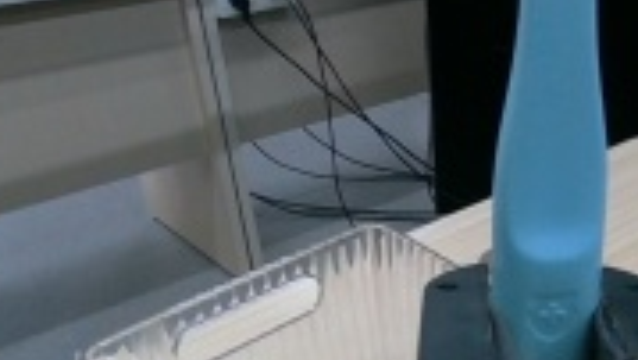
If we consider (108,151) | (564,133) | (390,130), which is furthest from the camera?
(390,130)

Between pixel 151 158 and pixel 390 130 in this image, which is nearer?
pixel 151 158

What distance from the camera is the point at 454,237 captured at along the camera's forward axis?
51.0 centimetres

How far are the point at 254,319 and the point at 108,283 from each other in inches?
69.36

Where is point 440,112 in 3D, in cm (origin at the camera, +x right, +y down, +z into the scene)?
(24.7, -13.6, 157.5)

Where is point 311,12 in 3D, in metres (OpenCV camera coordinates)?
(-0.005, -0.349, 1.719)

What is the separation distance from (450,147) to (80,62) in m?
0.710

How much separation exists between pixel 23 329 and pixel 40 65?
2.004ft

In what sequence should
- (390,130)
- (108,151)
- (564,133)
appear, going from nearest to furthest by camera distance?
(564,133), (108,151), (390,130)

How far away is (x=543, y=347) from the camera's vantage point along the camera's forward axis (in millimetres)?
87

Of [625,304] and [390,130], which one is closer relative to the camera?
[625,304]

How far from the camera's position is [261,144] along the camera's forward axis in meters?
1.947

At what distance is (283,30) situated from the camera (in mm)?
1691

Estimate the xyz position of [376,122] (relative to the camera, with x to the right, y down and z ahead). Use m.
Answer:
(0.145, -0.137, 1.926)

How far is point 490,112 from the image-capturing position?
152.4 centimetres

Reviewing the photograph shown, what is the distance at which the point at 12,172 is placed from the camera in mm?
1564

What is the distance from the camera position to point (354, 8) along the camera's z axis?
176.3cm

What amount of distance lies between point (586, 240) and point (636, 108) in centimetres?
130.5

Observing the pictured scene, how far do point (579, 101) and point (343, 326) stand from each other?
20.6 centimetres

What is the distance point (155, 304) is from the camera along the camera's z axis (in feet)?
6.002

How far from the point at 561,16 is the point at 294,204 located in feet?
6.461

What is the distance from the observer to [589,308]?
0.085 metres
